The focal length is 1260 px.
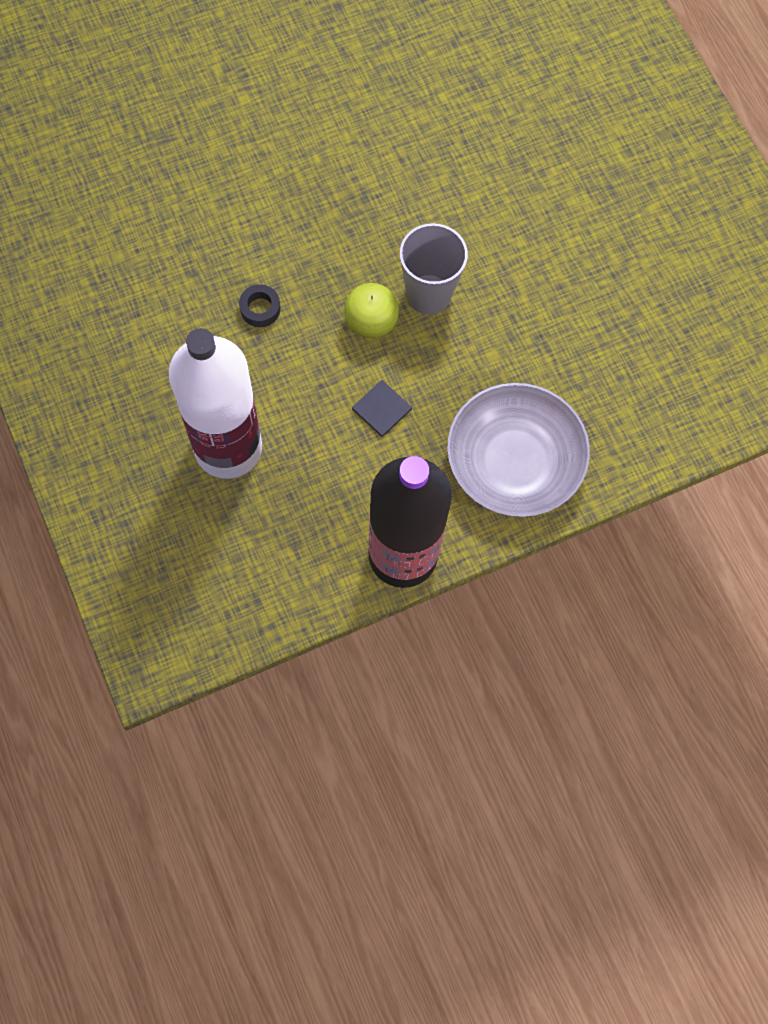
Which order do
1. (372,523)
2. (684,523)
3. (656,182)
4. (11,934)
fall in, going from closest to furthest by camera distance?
(372,523) → (656,182) → (11,934) → (684,523)

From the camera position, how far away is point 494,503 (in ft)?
5.202

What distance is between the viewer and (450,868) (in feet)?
7.368

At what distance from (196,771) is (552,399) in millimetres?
1068

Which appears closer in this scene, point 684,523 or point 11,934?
point 11,934

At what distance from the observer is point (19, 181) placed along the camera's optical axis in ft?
5.696

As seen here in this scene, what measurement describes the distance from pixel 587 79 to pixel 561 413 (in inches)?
21.03

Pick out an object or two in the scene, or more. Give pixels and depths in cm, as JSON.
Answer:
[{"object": "bowl", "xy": [518, 449], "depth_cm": 162.7}, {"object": "cup", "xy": [432, 263], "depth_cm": 167.7}]

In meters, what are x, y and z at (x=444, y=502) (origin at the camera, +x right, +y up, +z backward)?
(0.065, 0.010, -1.348)

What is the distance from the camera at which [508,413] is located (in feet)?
5.365

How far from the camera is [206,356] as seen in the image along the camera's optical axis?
4.369ft

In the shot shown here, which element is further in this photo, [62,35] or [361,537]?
[62,35]

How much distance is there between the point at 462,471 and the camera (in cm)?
159.7

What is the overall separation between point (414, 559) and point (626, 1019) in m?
1.162

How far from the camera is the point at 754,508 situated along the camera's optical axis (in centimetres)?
246.9

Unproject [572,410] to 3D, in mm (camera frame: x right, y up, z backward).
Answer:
(241, 130, -1608)

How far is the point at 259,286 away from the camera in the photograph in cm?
167.4

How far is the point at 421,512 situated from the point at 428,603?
42.53 inches
